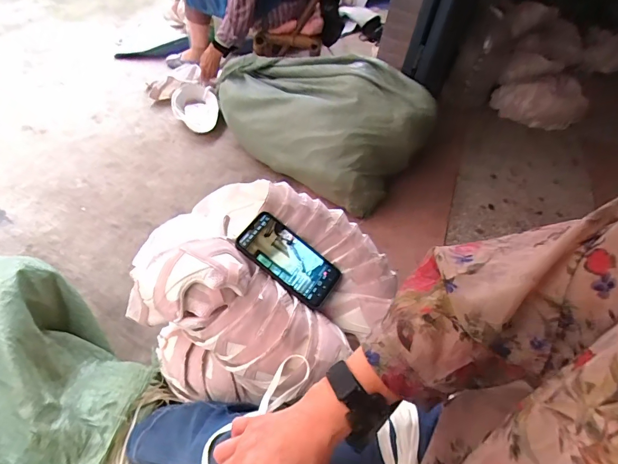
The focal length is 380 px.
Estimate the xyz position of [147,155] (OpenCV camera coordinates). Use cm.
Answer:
(-61.4, -29.0, 143.5)

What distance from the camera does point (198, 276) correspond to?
50.3 cm

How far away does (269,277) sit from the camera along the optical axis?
57.6 centimetres

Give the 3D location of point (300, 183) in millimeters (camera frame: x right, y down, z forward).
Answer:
(-29, -171, 1319)

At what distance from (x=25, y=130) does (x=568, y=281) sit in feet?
6.190

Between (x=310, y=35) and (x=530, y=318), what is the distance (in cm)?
172.5

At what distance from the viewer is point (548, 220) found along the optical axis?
4.332ft

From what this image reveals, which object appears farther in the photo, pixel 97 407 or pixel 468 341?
pixel 97 407

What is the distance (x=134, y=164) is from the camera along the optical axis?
139.7 cm

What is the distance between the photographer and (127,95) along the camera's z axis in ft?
5.634

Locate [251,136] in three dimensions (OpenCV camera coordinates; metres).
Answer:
(-0.207, -0.344, 1.361)

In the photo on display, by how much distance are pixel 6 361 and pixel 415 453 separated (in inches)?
26.56

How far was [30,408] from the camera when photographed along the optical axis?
625 millimetres

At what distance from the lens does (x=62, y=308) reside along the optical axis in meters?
0.782

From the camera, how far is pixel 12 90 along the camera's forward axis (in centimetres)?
173.4

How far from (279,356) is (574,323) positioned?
0.348 metres

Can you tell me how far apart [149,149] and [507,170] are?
4.677 ft

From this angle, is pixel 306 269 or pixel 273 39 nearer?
pixel 306 269

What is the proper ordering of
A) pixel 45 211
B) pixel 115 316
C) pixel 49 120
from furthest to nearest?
1. pixel 49 120
2. pixel 45 211
3. pixel 115 316

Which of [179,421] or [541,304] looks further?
[179,421]

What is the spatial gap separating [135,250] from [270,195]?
2.253 ft

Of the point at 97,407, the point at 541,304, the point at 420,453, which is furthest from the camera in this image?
the point at 97,407

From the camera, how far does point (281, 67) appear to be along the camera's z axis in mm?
1318
